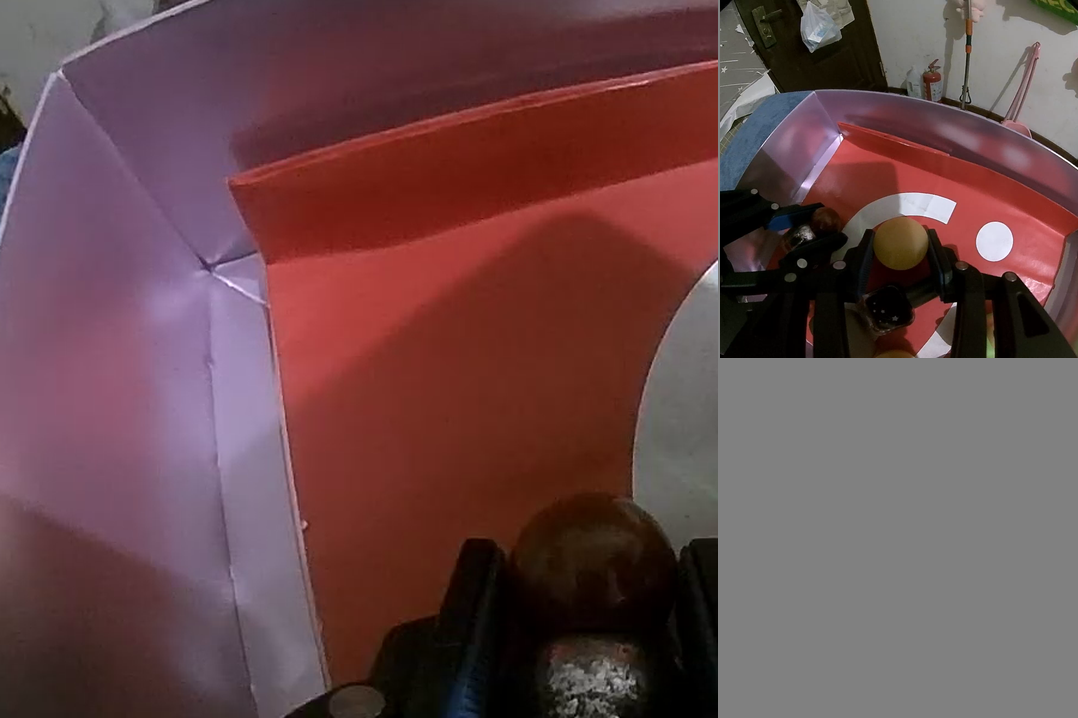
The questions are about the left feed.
Q1. Say whether point (380, 277) sits closer to the lens than the large box @ (115, 329) does. (yes/no)
A1. no

Q2. At what distance from the camera does the round brown cap @ (591, 569) appear? Roughly is fine.
A2. 10 centimeters

Q3. Give the depth of point (656, 226) relative to the camera. Roughly is fine.
A3. 14 centimeters

Q4. What's the range from the camera to point (368, 502)? Roughly is fine.
A4. 14 centimeters

